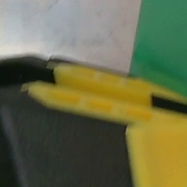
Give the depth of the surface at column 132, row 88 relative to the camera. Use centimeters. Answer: 15.1 centimeters
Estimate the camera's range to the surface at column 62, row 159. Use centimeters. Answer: 10.7 centimeters
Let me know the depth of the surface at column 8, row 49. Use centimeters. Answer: 31.9 centimeters
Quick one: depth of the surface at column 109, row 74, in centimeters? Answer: 16.7 centimeters
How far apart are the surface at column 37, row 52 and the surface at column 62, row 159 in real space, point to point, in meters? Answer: 0.178 meters
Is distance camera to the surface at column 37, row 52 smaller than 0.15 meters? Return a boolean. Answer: false
